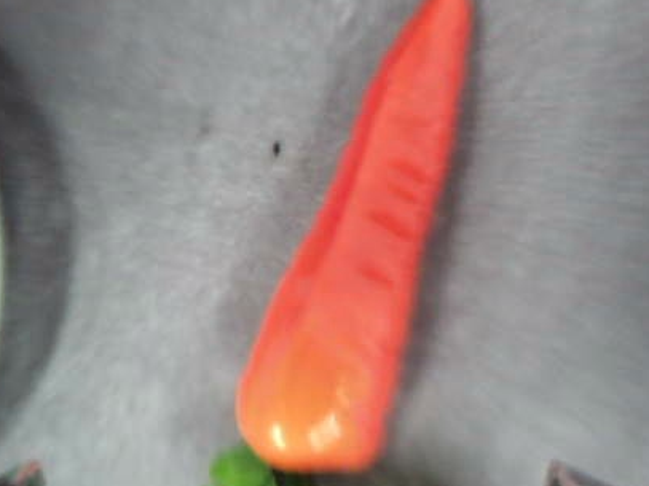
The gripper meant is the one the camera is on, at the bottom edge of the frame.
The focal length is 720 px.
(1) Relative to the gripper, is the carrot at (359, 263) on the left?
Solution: No
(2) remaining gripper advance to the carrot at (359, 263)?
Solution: ~6.9 cm
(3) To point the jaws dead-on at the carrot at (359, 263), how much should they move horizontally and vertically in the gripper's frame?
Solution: Right: 1.6 cm, up: 2.3 cm
